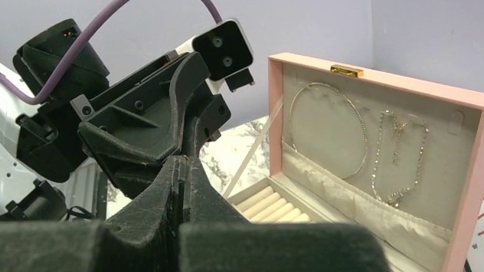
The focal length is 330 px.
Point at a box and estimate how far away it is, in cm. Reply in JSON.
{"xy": [378, 134], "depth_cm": 30.9}
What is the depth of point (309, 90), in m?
0.375
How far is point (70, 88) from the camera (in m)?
0.276
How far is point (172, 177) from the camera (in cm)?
11.3
